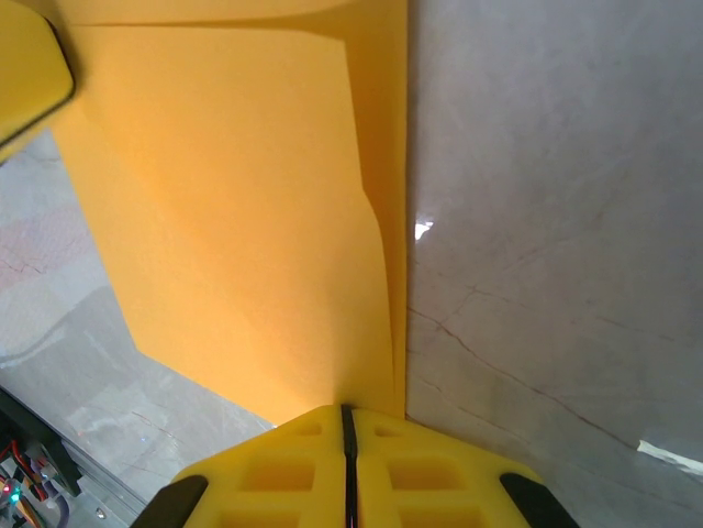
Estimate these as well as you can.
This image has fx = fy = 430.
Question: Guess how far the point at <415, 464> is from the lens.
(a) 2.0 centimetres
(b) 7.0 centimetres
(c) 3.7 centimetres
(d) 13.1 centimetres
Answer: b

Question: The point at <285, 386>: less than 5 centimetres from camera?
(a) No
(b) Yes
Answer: a

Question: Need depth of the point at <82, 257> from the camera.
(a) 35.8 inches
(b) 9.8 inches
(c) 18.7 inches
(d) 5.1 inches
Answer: d

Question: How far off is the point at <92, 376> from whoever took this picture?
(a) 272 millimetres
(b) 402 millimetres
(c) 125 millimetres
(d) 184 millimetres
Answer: d

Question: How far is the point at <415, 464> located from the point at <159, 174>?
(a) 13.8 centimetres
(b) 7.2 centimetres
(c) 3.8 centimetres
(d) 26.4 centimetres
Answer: b

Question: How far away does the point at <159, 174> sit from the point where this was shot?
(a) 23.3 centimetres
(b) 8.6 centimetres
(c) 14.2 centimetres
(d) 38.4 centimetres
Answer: b

